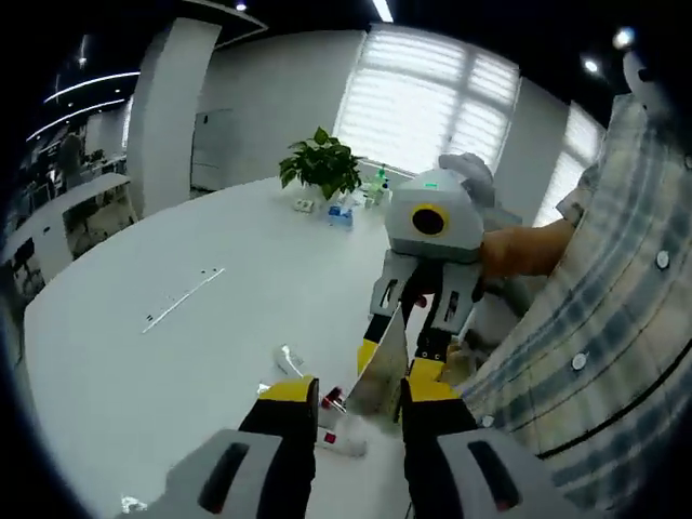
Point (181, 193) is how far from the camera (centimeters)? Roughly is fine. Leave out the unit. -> 201
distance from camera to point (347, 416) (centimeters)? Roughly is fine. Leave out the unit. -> 32
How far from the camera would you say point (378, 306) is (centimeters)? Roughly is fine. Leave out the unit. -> 17
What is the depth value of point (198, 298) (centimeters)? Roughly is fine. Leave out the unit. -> 43
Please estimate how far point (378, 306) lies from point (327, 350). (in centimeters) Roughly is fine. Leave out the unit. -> 28
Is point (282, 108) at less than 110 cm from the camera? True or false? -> false
